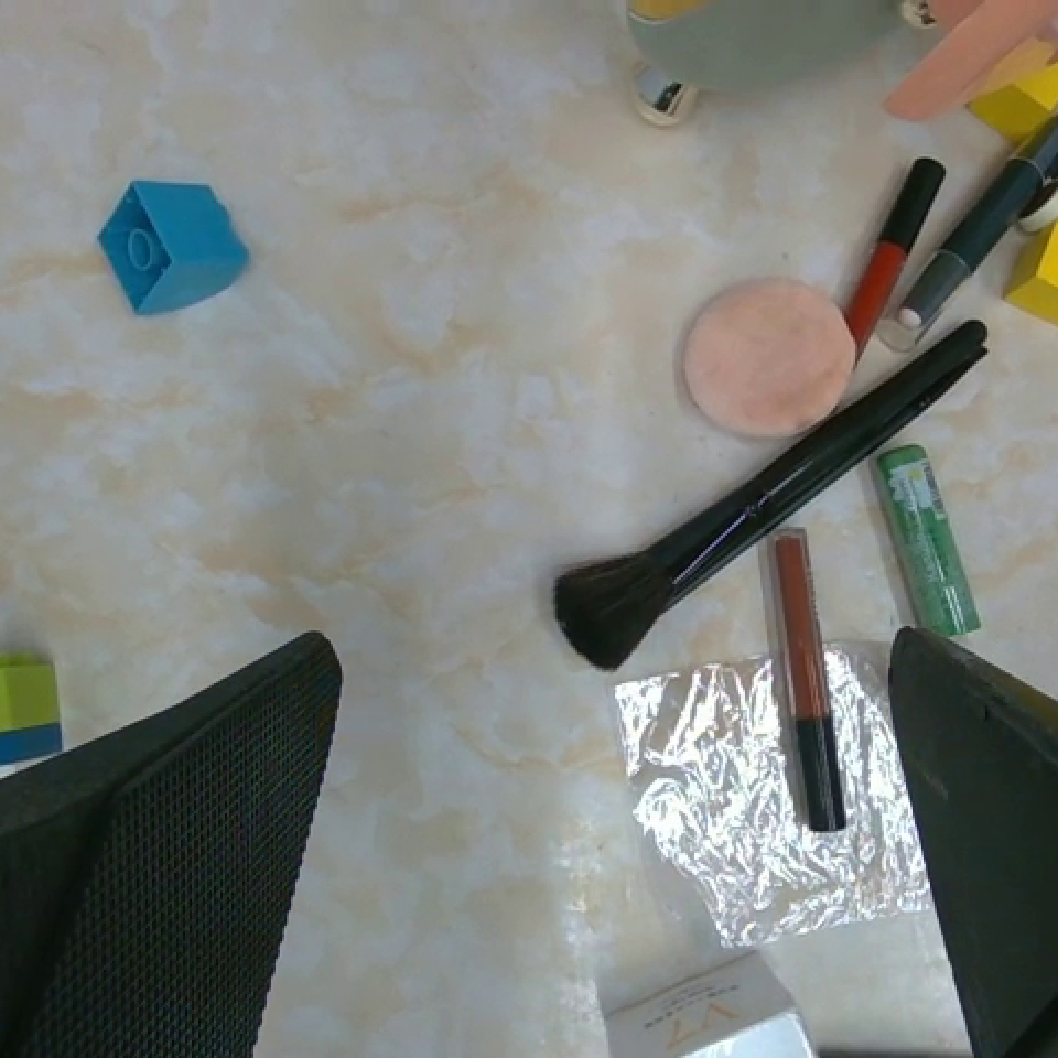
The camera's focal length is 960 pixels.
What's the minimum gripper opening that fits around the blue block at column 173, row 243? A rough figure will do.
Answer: To fit around the blue block at column 173, row 243, the fingers should spread 4 cm.
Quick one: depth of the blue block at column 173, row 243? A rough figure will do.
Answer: The blue block at column 173, row 243 is at a depth of 30 cm.
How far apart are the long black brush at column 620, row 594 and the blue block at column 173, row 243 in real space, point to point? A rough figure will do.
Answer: From the long black brush at column 620, row 594 to the blue block at column 173, row 243 it is 18 cm.
